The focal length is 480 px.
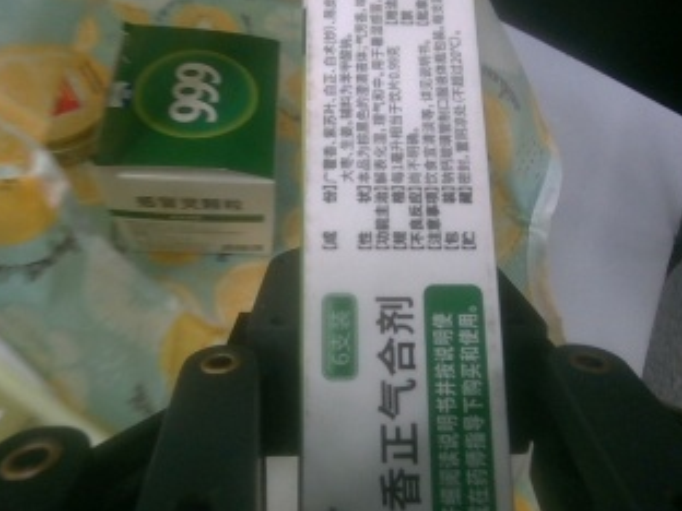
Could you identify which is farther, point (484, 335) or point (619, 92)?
point (619, 92)

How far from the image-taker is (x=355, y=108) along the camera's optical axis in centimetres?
6.8

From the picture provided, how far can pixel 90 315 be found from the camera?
241 millimetres

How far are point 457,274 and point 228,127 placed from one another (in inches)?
6.59

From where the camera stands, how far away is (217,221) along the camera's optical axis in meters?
0.228

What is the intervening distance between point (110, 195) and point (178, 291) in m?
0.065

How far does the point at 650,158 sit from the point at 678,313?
38.89 inches

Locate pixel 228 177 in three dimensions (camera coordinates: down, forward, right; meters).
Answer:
(-0.032, 0.198, -0.047)

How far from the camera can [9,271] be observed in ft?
0.788

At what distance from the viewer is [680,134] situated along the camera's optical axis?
36.7cm

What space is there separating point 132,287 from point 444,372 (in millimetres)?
226

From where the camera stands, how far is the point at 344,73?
2.73 inches

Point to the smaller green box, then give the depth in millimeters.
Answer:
[191,136], 200 millimeters

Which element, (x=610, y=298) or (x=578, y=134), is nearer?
(x=610, y=298)

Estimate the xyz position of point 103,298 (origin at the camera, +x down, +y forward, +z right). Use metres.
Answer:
(0.022, 0.245, -0.124)

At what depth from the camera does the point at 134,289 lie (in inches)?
9.78

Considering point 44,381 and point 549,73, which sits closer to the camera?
point 44,381

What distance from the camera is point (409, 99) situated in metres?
0.068
